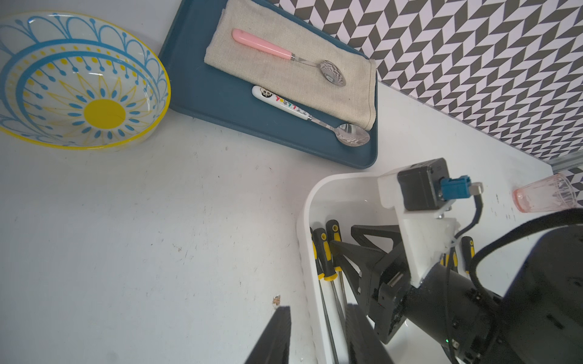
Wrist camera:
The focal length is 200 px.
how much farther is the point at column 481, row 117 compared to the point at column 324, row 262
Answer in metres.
0.254 metres more distance.

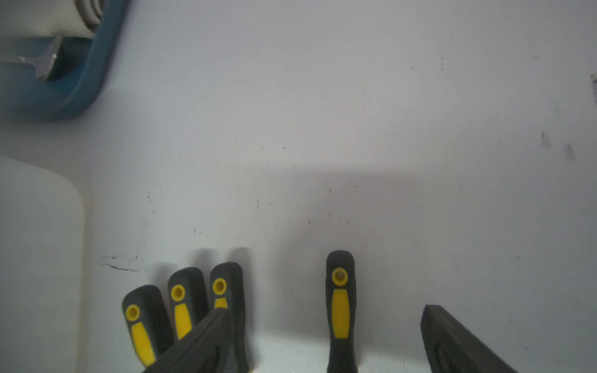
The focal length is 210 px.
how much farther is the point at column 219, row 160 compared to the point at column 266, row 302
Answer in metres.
0.023 metres more distance.

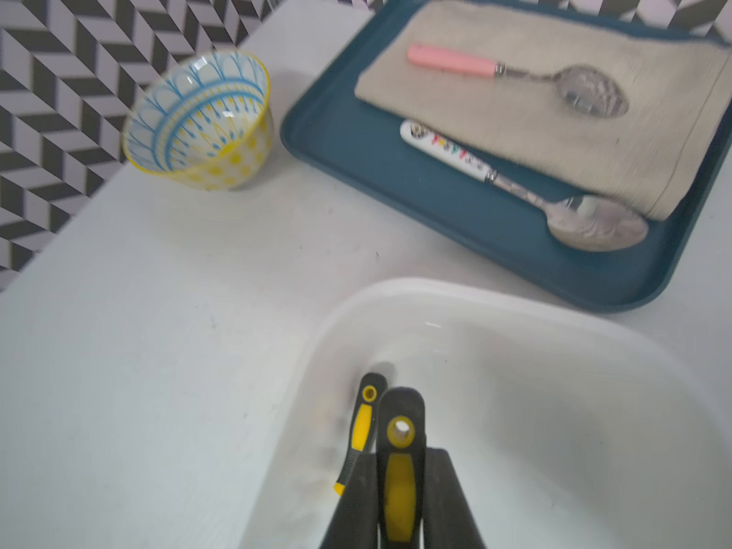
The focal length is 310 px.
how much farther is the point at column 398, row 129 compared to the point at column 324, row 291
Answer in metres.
0.039 metres more distance.

